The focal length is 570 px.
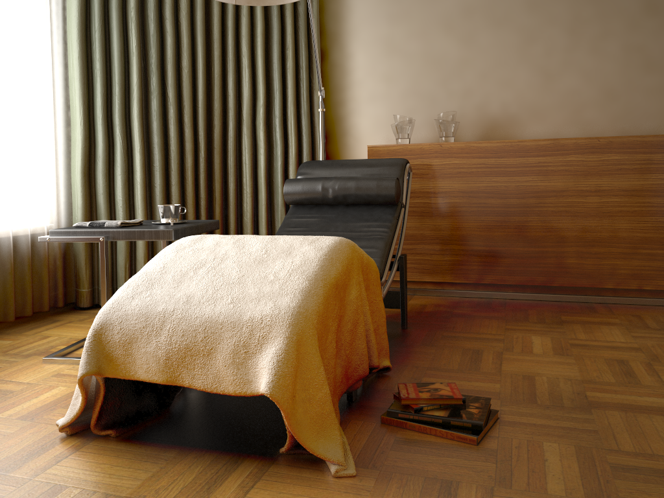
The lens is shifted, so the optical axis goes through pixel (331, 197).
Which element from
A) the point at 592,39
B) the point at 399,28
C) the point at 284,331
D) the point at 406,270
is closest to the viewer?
the point at 284,331

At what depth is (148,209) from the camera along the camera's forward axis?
10.9ft

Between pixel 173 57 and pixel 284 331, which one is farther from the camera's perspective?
pixel 173 57

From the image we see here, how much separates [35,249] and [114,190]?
505 millimetres

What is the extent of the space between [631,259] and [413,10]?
202 centimetres

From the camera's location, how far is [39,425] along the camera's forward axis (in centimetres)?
166

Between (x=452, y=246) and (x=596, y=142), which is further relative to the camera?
(x=452, y=246)

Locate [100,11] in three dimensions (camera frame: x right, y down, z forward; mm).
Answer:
(-1261, -1009, 3116)

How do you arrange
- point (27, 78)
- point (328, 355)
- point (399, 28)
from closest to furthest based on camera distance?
point (328, 355), point (27, 78), point (399, 28)

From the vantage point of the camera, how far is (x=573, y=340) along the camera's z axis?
7.89 ft

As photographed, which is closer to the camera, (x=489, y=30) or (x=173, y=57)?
(x=173, y=57)

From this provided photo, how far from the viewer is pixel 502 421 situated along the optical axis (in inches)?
64.0

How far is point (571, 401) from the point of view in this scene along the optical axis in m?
1.76

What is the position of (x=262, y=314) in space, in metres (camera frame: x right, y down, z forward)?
(-0.17, 0.29, 1.43)

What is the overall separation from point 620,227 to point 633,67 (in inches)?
40.4

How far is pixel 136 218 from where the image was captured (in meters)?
3.23

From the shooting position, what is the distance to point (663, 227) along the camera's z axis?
2985 mm

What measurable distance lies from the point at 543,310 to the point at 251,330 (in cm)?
203

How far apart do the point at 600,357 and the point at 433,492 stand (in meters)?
1.21

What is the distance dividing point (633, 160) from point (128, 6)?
2.87 metres

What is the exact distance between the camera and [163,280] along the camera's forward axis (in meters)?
1.64

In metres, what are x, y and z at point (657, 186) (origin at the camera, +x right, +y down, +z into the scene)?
(1.70, -0.06, 2.99)

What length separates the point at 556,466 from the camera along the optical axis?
4.48 ft
